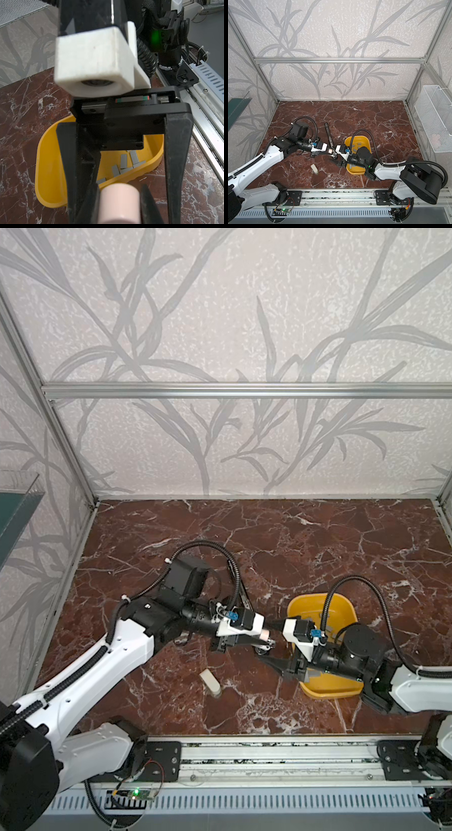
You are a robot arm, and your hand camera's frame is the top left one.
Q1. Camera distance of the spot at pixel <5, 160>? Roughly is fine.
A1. Maybe 17 inches.

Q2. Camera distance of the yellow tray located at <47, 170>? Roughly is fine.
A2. Maybe 13 inches.

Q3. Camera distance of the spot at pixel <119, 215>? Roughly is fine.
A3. Maybe 3 inches.

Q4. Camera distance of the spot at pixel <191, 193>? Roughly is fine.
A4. Maybe 10 inches.

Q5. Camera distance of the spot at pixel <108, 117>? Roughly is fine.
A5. Maybe 5 inches.

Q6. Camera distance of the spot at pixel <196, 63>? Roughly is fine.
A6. Maybe 17 inches.

